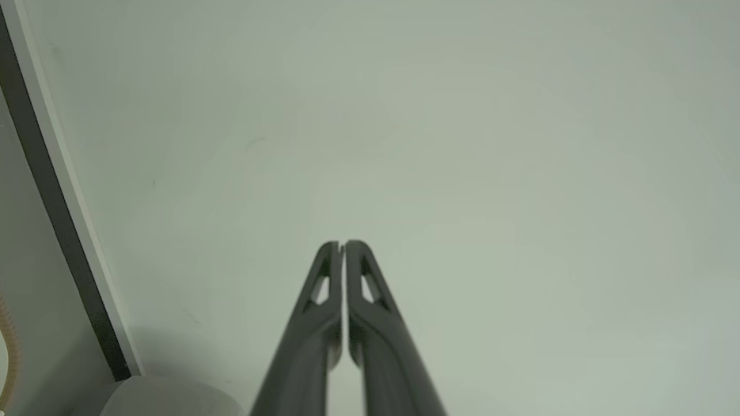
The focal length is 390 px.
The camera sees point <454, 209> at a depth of 65.6 centimeters.
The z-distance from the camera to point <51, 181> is 57.5 centimeters.
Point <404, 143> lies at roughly 59.9 centimeters from the camera.
